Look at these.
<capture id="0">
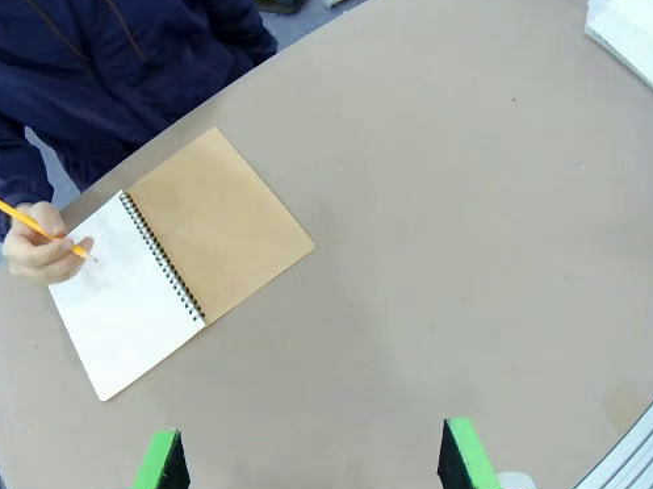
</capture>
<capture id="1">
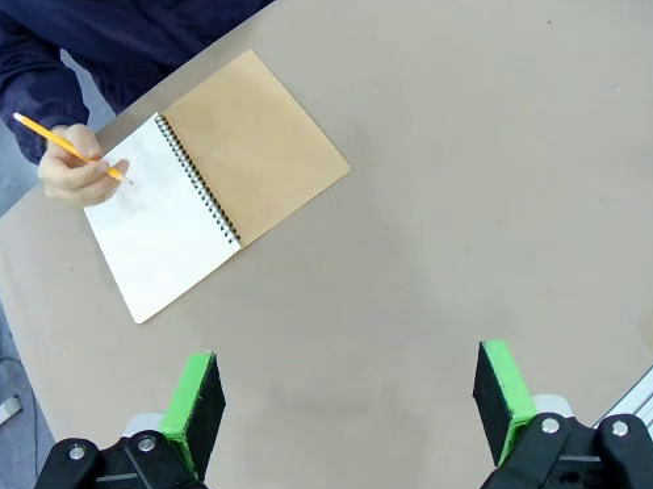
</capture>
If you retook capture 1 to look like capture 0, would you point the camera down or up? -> up
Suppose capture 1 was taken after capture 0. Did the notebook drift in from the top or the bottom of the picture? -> the bottom
